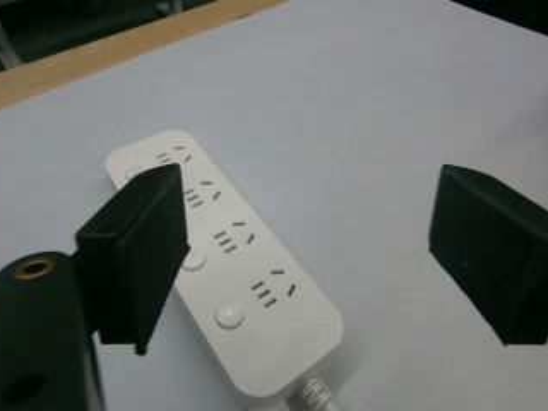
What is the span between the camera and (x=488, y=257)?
3.28 inches

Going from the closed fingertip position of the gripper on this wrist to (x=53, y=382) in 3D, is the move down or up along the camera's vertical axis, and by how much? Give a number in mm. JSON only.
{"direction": "down", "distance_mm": 21}

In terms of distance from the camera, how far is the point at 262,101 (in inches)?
14.93

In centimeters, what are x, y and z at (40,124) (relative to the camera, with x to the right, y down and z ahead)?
(-21.8, -7.6, 34.9)

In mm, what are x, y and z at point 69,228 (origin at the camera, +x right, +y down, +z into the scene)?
(-149, 17, 272)

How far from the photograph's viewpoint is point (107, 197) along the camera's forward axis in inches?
11.50

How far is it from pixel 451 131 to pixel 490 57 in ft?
0.572

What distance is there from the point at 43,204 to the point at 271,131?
0.198 meters

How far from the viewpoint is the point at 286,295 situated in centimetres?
21.0

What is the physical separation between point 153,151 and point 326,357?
0.622 ft

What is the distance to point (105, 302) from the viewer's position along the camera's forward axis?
7.6 cm

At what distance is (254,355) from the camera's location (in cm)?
18.8

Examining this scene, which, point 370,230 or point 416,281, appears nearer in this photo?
point 416,281

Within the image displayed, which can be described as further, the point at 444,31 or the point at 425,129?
the point at 444,31

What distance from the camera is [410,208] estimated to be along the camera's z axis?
0.963 ft

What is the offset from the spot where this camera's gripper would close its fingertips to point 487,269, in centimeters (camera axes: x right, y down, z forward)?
(3.7, 1.3, -2.7)

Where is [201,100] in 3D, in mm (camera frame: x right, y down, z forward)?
(-74, -107, 379)

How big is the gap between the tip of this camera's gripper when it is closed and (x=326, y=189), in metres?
0.196

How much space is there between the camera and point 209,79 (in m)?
0.404

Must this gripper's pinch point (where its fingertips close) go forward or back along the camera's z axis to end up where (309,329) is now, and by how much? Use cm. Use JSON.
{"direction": "forward", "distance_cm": 8.6}

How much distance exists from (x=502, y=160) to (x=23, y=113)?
451 mm

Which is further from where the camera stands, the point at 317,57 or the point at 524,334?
the point at 317,57

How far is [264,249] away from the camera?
0.751 feet

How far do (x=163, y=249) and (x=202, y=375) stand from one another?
5.79 inches

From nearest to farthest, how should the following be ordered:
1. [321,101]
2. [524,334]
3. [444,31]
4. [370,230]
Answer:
[524,334], [370,230], [321,101], [444,31]

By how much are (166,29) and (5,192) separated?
0.311 metres

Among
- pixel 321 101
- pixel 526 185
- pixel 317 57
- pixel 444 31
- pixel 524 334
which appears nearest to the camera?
pixel 524 334
